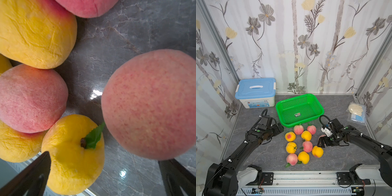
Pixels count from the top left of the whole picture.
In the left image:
Query: Sideways, where's the lone pink peach @ (155, 105) compared to the fingertips? Give it in cm.
Result: Right: 2.8 cm.
Query: how much further forward from the fingertips to the leafed yellow peach @ (74, 156)
Give it in cm.
Result: 0.9 cm.
Query: Where's the leafed yellow peach @ (74, 156) relative to the claw, left or right?
Result: Left.
Query: Where along the depth axis is the lone pink peach @ (155, 105), counting from the camera? Give it in cm.
Result: 6.2 cm.
Query: To aim straight at the lone pink peach @ (155, 105), how far up or down in the gripper's frame should the gripper travel? Give it in cm.
Result: Up: 5.6 cm.
